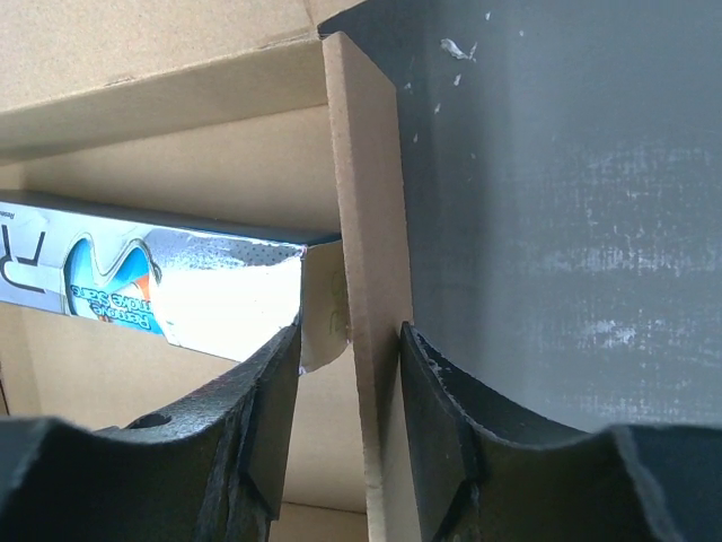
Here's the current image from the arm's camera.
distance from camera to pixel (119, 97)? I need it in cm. 15.1cm
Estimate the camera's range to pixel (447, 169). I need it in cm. 16.5cm
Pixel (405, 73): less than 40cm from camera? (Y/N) Y
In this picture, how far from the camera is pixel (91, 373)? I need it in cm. 23.5cm
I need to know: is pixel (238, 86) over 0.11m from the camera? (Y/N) Y
